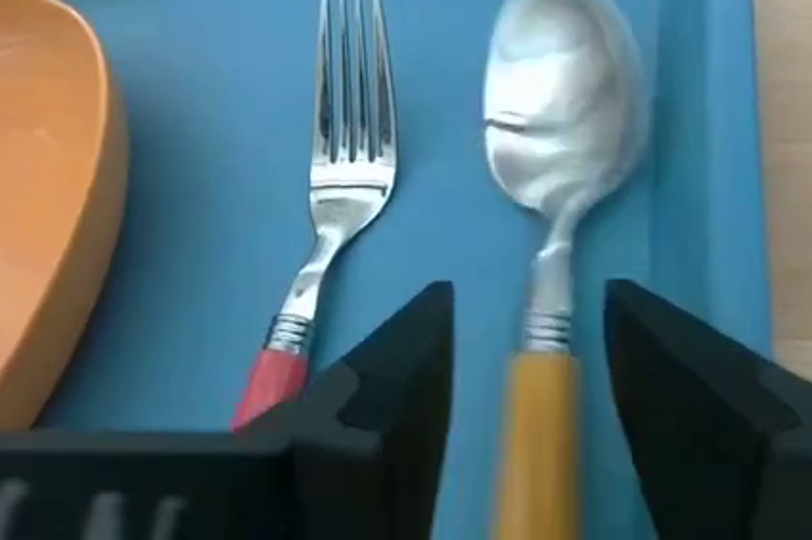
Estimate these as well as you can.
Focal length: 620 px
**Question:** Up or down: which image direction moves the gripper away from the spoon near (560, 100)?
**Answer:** Down.

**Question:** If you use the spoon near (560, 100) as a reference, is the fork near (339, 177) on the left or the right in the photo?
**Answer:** Left.

